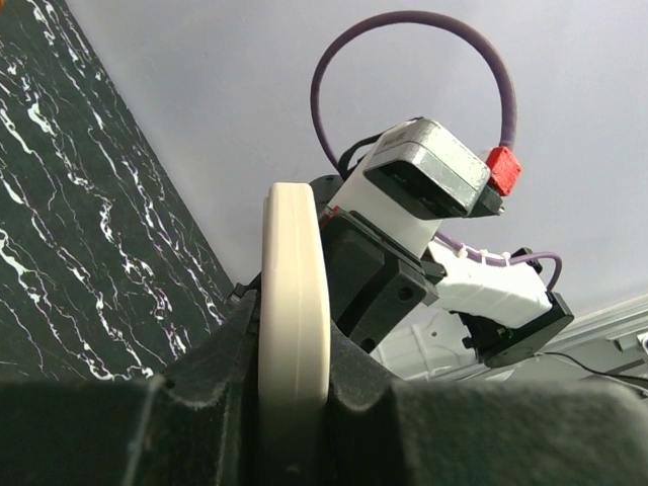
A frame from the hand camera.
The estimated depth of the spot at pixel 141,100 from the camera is 73.4 centimetres.
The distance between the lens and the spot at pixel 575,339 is 83.9 centimetres.
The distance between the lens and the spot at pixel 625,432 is 3.3 centimetres.
